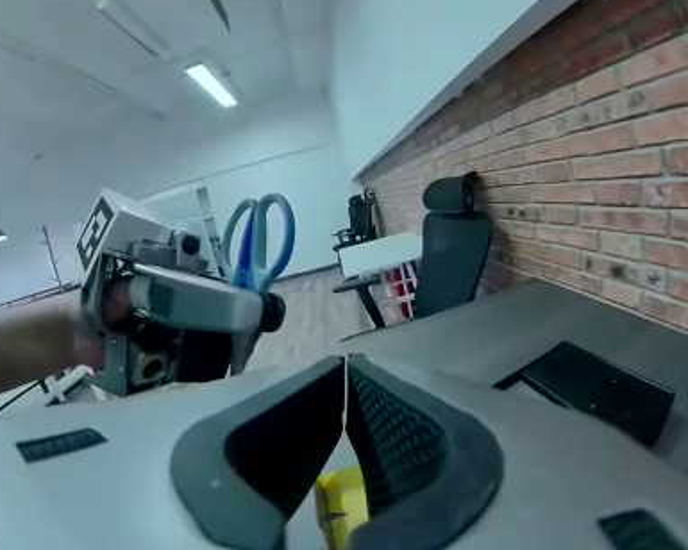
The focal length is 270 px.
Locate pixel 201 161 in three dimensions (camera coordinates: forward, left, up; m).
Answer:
(3.558, 2.175, 1.635)

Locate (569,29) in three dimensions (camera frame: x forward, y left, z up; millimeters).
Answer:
(300, -458, 467)

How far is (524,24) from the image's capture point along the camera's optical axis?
323 mm

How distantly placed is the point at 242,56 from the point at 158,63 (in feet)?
3.199

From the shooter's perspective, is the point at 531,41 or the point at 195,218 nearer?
the point at 531,41

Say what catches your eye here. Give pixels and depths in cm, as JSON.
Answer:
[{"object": "black office chair", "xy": [456, 238], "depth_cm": 94.5}]

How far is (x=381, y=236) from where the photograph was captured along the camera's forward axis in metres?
3.094

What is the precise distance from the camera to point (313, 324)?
2577 millimetres

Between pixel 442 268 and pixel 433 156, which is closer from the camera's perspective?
pixel 442 268

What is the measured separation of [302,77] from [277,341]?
333.5 centimetres

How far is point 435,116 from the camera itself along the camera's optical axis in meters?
1.025

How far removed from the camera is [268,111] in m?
3.432

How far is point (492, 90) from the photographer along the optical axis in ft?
2.032

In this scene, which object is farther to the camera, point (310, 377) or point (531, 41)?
point (531, 41)

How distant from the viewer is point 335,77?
7.865 feet

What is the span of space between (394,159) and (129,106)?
367.6 centimetres

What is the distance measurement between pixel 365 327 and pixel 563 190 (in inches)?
74.05

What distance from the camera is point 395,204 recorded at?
7.186 feet
